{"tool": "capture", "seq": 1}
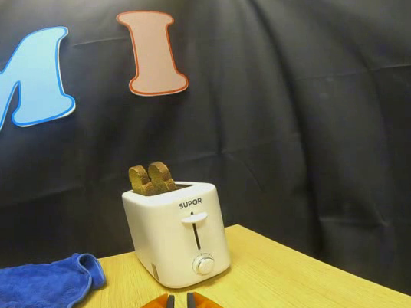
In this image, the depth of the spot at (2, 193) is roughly 37.3 centimetres.
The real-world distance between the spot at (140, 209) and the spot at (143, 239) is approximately 7.1 centimetres.
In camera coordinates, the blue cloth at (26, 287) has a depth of 26.5 centimetres.
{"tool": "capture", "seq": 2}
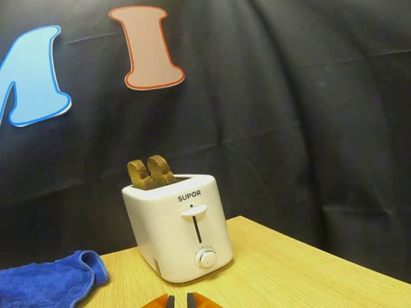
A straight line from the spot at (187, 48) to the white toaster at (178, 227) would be 52.7 centimetres long.
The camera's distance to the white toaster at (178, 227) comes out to 29.5 centimetres.
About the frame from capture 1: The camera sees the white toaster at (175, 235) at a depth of 29.5 centimetres.
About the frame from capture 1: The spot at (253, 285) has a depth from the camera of 27.8 centimetres.
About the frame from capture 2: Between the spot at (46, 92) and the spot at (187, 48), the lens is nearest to the spot at (46, 92).
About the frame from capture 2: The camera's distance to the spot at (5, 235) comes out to 36.6 centimetres.
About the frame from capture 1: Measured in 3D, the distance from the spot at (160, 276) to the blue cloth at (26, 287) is 23.7 centimetres.
